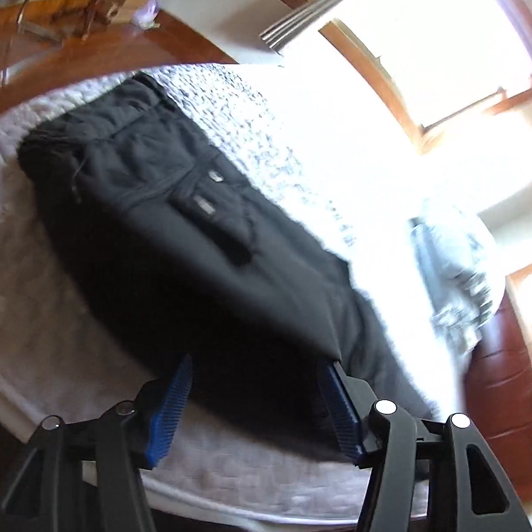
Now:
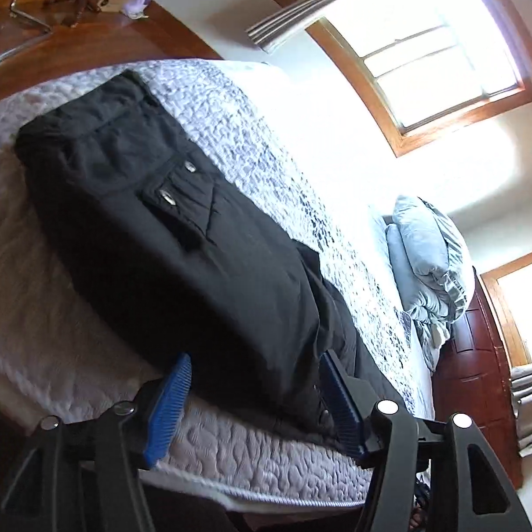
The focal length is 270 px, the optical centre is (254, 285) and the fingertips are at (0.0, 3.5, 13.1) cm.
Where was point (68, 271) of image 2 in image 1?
[83, 293]
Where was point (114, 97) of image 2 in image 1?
[127, 101]
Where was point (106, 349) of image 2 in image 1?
[126, 377]
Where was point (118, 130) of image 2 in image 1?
[134, 135]
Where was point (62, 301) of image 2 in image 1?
[76, 327]
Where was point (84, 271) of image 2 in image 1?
[101, 292]
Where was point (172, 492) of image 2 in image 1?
[197, 521]
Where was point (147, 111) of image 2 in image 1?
[164, 115]
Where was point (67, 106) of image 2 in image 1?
[76, 110]
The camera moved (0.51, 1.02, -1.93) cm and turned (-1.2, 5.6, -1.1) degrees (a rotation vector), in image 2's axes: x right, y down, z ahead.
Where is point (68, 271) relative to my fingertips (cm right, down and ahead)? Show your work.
Match in image 1: (83, 293)
Lens distortion: too large to triangulate
Depth by eye ≈ 15.9 cm
Right of the camera ≈ -13.3 cm
Down from the camera ≈ -1.0 cm
Offset = (right, down, depth) - fingertips = (-13.3, -1.0, 15.9) - (0.0, 3.5, 13.1) = (-13.3, -4.5, 2.8) cm
If I closed now, would that point be between the fingertips? no
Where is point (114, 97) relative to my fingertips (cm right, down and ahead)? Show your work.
Match in image 1: (127, 101)
Lens distortion: too large to triangulate
Depth by eye ≈ 15.8 cm
Right of the camera ≈ -11.4 cm
Down from the camera ≈ -15.3 cm
Offset = (right, down, depth) - fingertips = (-11.4, -15.3, 15.8) - (0.0, 3.5, 13.1) = (-11.4, -18.8, 2.7) cm
If I closed now, would that point be between the fingertips? no
